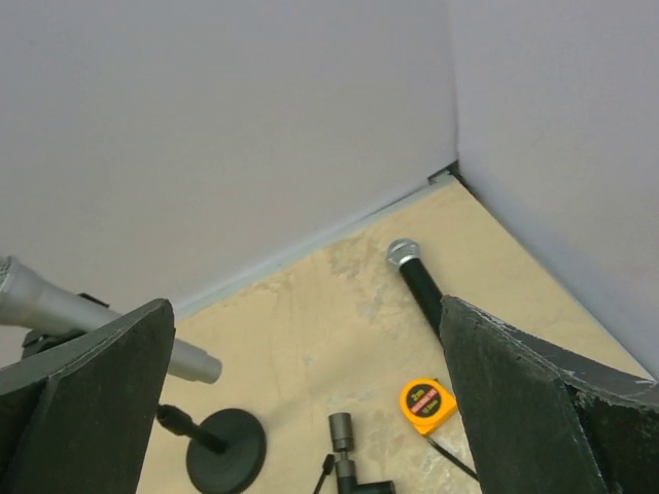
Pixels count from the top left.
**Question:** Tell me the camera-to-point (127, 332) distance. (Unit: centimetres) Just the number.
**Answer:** 11

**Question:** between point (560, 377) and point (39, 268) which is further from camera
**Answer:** point (39, 268)

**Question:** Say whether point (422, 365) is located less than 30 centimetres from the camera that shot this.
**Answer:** No.

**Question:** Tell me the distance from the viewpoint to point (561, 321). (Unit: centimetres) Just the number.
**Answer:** 55

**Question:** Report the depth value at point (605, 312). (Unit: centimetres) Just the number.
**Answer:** 54

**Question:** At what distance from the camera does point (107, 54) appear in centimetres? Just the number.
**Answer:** 48

